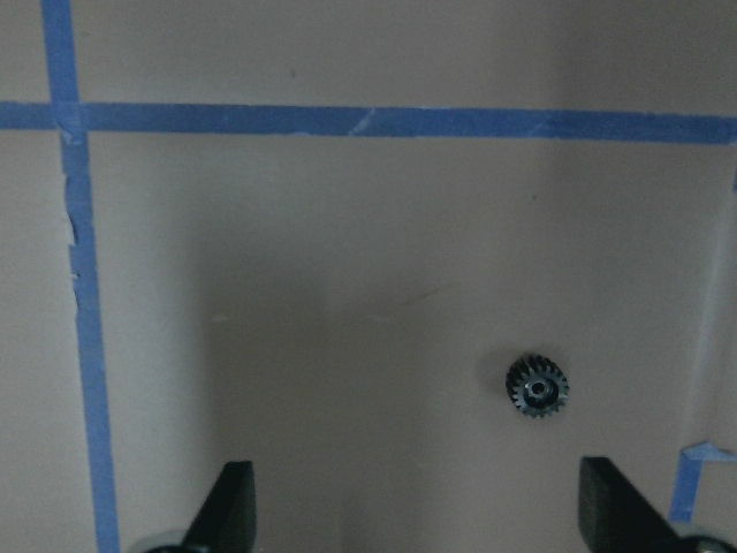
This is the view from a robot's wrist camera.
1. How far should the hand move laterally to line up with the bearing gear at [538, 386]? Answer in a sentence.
Measured left/right from the fingertips, the bearing gear at [538, 386] sits 4.8 cm right.
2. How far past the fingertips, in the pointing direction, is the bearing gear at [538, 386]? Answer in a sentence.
Looking down the gripper's axis, the fingertips are behind the bearing gear at [538, 386] by 3.5 cm.
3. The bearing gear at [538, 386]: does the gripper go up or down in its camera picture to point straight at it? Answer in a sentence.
For pointing at the bearing gear at [538, 386], the required shift in the wrist image is up.
